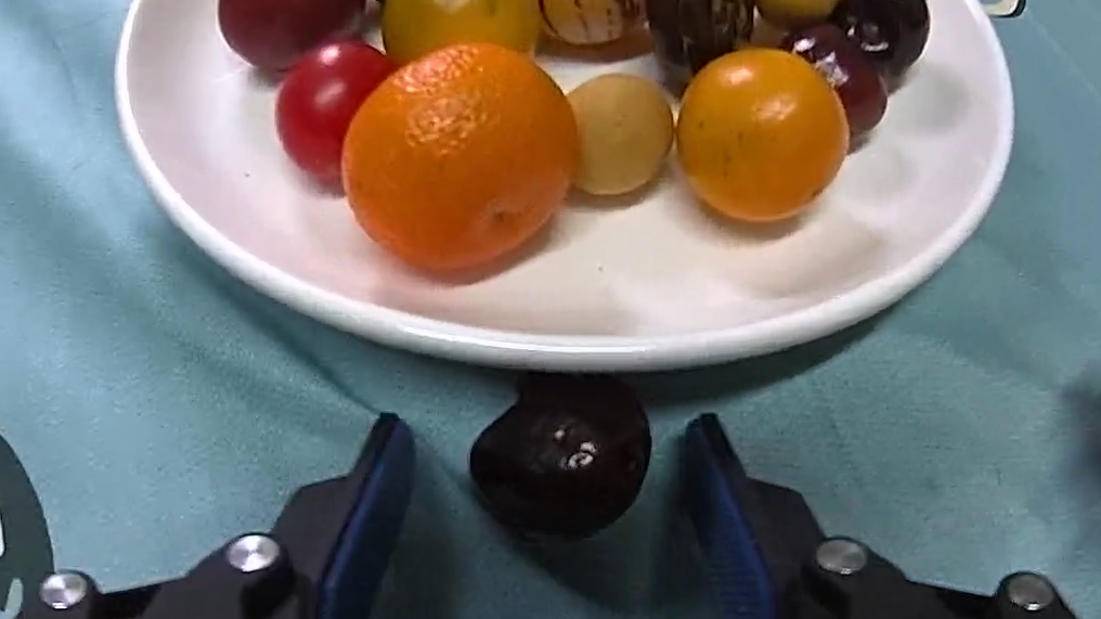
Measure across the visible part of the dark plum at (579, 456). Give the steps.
Physical size ≈ 3.0 cm
Opposite edges: (471, 449), (649, 462)
Apparent size = √((649 - 471)² + (462 - 449)²) = 178 px
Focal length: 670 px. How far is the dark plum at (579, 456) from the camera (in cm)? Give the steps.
Distance from the camera = focal length × physical size / apparent size = 670 × 3.0 / 178 = 11.3 cm
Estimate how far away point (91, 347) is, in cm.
13.2
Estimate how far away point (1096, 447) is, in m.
0.121
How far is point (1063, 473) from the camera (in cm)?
11.8
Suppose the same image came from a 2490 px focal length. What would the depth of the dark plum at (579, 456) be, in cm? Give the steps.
Distance from the camera = focal length × physical size / apparent size = 2490 × 3.0 / 178 = 42.0 cm
